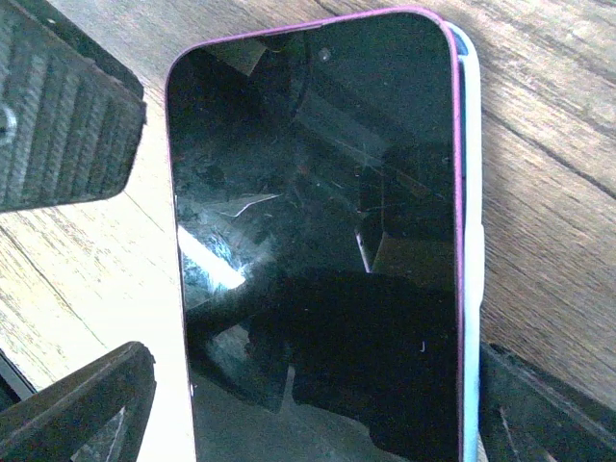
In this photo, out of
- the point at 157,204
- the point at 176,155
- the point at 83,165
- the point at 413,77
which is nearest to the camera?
the point at 83,165

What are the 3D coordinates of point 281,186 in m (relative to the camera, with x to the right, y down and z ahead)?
(-0.006, -0.011, 0.089)

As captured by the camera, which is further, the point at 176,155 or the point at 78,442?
the point at 176,155

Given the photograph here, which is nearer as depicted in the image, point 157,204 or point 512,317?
point 512,317

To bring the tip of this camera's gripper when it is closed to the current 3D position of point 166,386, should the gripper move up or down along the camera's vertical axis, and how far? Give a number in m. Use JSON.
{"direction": "down", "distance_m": 0.020}

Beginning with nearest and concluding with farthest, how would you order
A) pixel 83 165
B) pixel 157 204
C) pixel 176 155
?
pixel 83 165 < pixel 176 155 < pixel 157 204

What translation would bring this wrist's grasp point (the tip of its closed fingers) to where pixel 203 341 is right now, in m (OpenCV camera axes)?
(-0.029, -0.005, 0.005)

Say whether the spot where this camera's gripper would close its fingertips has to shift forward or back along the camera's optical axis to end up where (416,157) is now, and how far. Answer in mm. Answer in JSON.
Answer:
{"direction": "back", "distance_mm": 18}

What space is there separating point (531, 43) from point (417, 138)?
0.042 meters

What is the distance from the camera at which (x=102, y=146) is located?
0.176ft

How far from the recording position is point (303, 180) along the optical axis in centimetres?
8.7

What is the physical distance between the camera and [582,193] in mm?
88

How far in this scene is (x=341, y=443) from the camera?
8.9cm

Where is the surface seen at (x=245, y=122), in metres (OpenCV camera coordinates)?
(-0.015, -0.027, 0.093)

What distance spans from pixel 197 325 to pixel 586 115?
0.109 meters

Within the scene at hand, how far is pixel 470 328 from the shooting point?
0.258 feet

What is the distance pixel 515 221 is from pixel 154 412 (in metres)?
0.132

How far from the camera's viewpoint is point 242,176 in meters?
0.092

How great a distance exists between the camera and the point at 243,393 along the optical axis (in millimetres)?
97

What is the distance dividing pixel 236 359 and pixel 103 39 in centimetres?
11.9

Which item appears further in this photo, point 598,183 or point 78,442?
point 598,183

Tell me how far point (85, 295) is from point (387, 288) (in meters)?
0.118

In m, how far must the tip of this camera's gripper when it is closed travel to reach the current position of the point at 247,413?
0.022

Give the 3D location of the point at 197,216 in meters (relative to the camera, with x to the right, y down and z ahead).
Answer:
(-0.028, -0.004, 0.097)

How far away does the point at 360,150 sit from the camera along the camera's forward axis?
8.2cm

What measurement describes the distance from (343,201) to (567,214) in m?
0.055

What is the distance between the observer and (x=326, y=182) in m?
0.085
